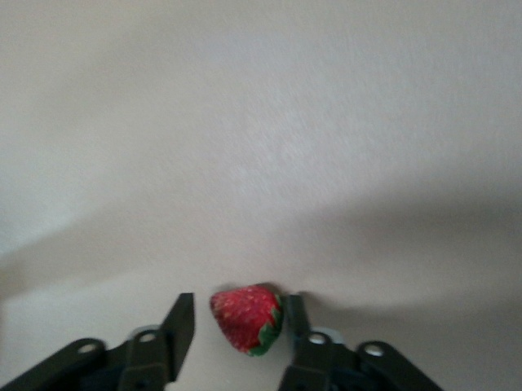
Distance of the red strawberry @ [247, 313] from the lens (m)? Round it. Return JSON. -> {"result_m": 0.15}
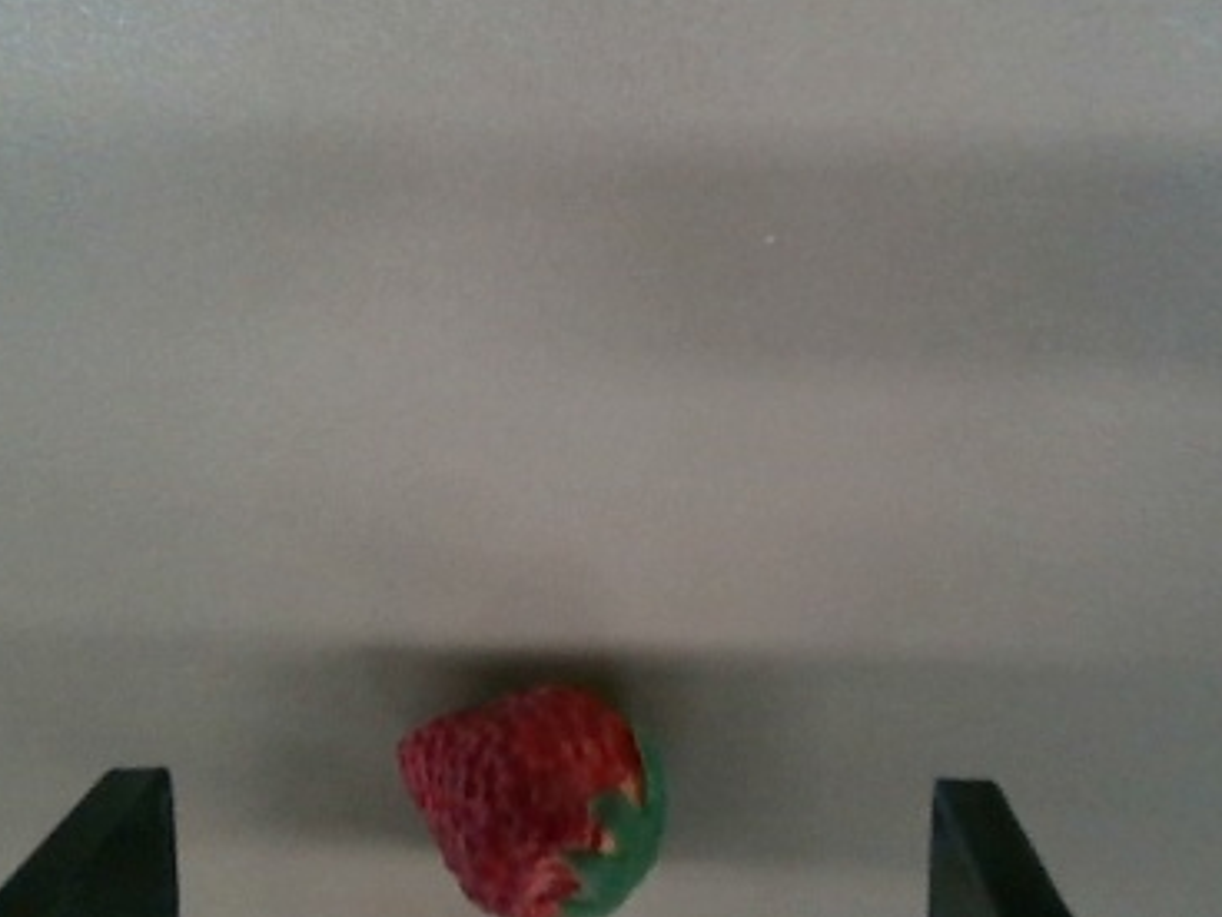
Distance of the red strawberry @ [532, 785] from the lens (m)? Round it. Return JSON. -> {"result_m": 0.17}
